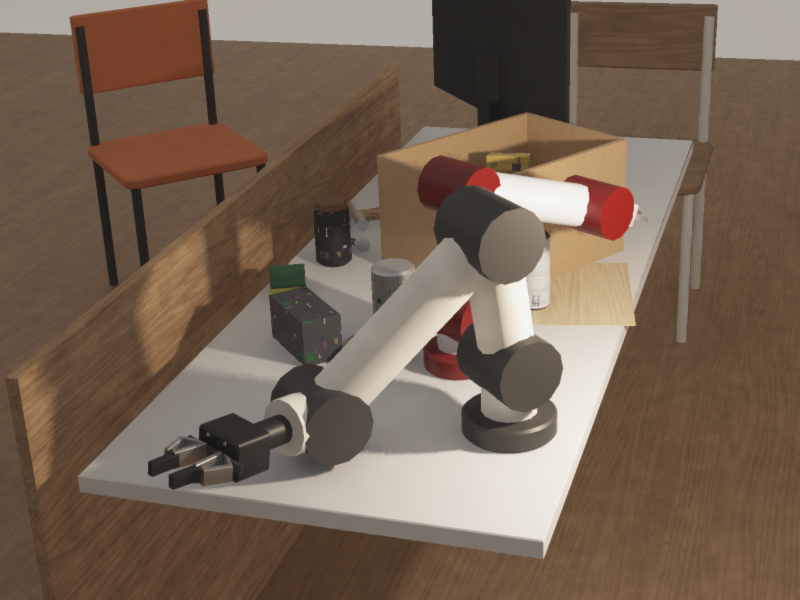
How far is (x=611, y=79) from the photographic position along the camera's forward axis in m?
6.321

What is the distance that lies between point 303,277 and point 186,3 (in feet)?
6.288

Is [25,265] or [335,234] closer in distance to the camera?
[335,234]

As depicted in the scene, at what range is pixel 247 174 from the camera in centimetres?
524.6

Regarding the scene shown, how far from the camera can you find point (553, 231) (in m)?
2.429

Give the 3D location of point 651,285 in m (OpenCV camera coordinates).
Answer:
(0.764, -0.044, 4.120)

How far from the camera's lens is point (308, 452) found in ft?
6.015

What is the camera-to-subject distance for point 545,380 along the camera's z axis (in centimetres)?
188.9

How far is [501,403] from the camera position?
6.249 feet

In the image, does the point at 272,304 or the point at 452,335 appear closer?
the point at 452,335

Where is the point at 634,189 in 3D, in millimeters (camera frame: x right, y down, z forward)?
(500, -236, 2891)

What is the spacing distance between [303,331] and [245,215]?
1.494 feet

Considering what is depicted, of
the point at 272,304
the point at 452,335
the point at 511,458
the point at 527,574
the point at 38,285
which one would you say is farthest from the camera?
the point at 38,285

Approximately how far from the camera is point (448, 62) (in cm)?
309.8

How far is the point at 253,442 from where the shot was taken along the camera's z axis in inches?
68.81

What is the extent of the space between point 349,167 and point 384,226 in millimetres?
597

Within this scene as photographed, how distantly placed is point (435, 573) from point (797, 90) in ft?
12.913
